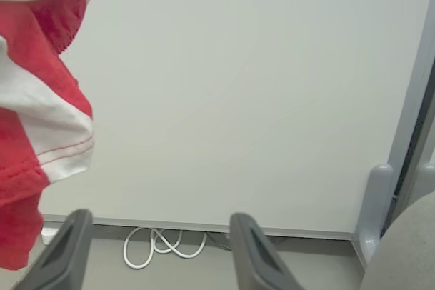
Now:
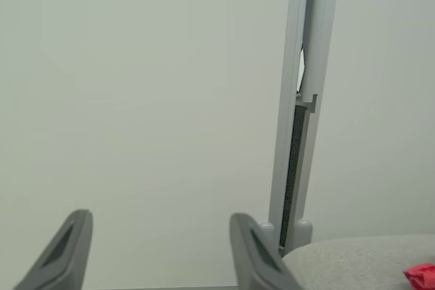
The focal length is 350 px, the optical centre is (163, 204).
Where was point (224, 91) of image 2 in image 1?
[357, 2]
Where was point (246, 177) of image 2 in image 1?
[368, 109]
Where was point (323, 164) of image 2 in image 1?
out of view
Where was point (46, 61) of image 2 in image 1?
out of view
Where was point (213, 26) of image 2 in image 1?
out of view
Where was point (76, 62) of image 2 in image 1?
out of view
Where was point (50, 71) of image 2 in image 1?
out of view
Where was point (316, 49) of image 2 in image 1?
out of view
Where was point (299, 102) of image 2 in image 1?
out of view
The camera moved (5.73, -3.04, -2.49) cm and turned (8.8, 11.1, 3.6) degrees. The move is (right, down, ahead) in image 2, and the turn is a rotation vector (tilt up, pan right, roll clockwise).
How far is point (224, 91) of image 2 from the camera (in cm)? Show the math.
Match in image 1: (357, 2)
Lens distortion: too large to triangulate
Estimated depth ≈ 62.9 cm
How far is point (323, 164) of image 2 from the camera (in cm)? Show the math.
Match in image 1: out of view, so can't triangulate
Estimated depth ≈ 69.2 cm
